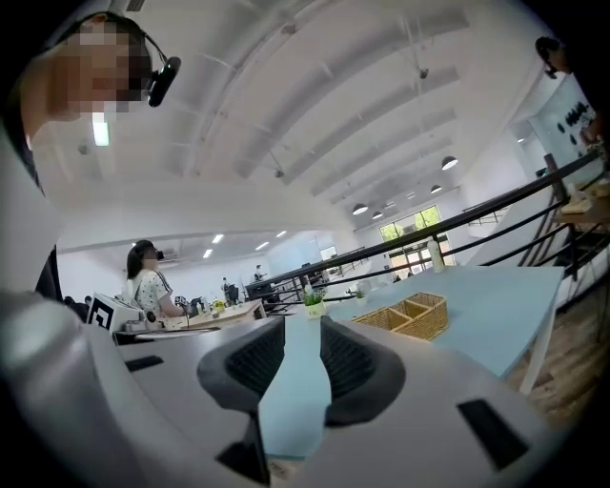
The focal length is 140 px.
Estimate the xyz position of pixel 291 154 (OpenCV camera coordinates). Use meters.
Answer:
(-0.332, -2.333, 3.284)

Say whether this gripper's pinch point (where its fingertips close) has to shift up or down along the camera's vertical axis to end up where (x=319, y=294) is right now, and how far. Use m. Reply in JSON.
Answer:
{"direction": "down", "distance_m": 0.205}

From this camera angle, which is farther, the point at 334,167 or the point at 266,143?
the point at 334,167

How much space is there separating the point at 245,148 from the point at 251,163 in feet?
1.435

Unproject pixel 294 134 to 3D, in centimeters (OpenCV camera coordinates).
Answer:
(-22.5, -247.4, 270.8)

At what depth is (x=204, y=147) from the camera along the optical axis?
71.73 inches

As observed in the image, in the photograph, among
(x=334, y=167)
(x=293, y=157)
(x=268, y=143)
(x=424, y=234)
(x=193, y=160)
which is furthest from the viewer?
(x=334, y=167)

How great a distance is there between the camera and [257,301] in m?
2.064

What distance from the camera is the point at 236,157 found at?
8.468ft

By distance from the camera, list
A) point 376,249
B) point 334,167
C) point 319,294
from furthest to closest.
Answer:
point 334,167 > point 376,249 > point 319,294

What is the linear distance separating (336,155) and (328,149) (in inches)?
23.68

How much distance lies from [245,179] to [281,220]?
1.418 metres

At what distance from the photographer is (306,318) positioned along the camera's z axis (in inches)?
30.06

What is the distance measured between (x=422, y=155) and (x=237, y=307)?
685.2cm

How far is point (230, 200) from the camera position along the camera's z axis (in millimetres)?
2841

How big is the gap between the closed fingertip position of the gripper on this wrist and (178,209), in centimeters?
297.8

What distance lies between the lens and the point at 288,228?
397.4cm

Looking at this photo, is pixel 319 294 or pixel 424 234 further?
pixel 424 234

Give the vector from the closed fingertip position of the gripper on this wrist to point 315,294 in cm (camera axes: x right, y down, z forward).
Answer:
(7.1, 20.5, 65.0)

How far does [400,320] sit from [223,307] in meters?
2.270

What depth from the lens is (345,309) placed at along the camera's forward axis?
712mm

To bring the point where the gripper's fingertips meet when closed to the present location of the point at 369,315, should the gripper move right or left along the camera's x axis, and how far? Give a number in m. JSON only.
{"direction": "right", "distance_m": 0.208}

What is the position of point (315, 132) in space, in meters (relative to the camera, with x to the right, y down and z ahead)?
(0.249, -2.622, 2.804)

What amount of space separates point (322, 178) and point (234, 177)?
2878 mm

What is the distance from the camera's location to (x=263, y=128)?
2.170 meters

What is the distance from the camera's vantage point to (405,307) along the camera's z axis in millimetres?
385

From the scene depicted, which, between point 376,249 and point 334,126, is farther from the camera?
point 334,126
